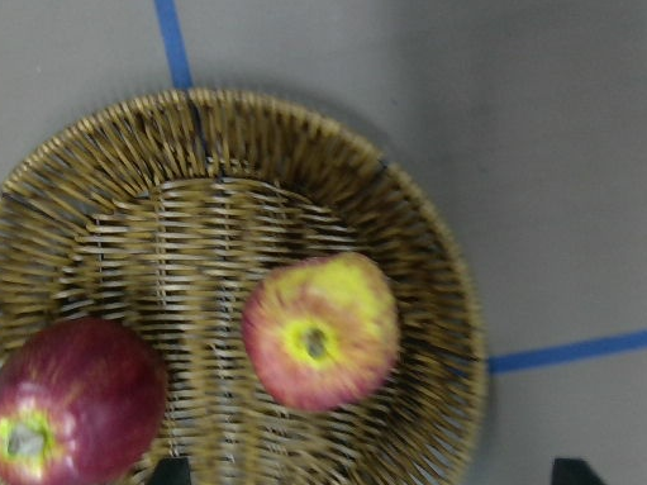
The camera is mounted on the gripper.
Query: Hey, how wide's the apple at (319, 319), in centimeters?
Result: 6.4cm
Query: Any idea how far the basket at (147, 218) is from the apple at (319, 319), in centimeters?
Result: 11.2cm
